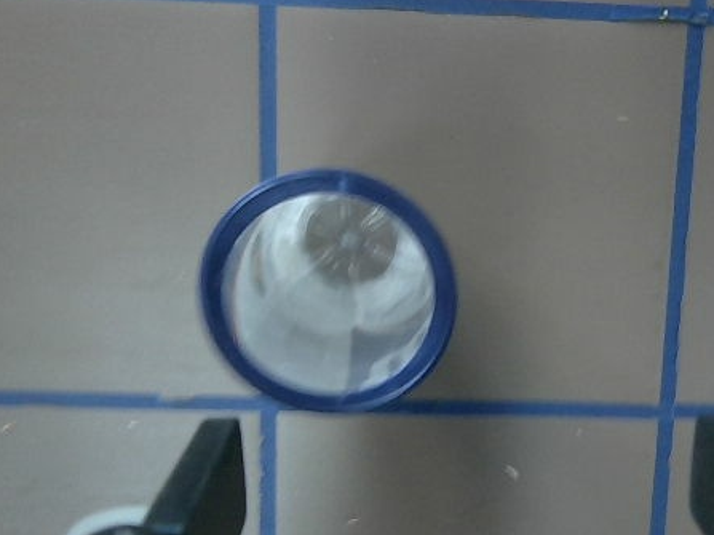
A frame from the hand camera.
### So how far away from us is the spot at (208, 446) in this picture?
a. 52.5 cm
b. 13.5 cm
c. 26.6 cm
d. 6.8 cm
b. 13.5 cm

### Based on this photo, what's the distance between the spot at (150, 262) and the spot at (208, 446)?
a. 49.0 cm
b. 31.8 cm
b. 31.8 cm

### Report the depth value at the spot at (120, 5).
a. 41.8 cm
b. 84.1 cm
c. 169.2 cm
a. 41.8 cm

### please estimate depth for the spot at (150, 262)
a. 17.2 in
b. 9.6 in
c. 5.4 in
a. 17.2 in

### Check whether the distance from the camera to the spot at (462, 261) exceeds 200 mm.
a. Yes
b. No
a. Yes

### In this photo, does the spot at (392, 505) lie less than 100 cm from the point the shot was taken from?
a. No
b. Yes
b. Yes

